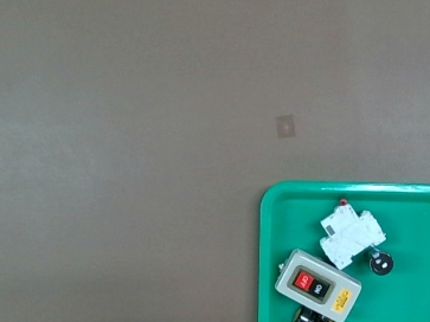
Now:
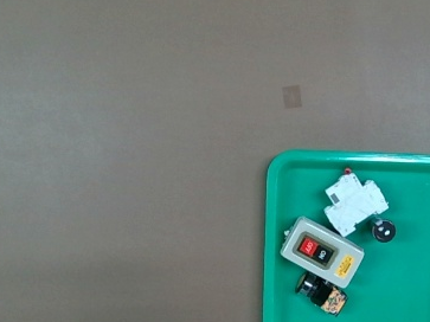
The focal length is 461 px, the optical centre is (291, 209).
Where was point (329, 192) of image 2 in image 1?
[325, 224]
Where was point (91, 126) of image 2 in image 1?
[81, 158]
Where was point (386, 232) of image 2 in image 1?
[384, 265]
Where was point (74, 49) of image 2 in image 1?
[63, 81]
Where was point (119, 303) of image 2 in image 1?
out of view
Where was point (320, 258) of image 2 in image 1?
[316, 292]
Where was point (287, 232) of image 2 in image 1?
[281, 266]
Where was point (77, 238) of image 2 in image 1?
[66, 273]
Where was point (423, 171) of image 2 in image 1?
[421, 200]
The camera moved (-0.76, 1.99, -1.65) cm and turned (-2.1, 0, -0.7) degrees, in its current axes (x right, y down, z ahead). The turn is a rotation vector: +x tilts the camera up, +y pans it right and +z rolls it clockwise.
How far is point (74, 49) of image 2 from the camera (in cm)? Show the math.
Same point in image 1: (63, 81)
Lens distortion: small
Corrected for the turn = (63, 81) rotated by (2.1, 0, 0.7) degrees = (62, 60)
Disparity in x = 62 - 74 = -12 px
Pixels from centre = 62 - 291 = -229 px
Depth = (focal length × move right - pixels from centre × move ahead) / disparity = (461 × (-0.76) - (-229) × (-1.65)) / (-12) = (-350.36 - 377.85) / (-12) = -728.21 / (-12) = 60.7 cm
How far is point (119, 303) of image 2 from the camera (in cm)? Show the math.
Same point in image 1: out of view, so can't triangulate
Estimated depth ≈ 64.5 cm
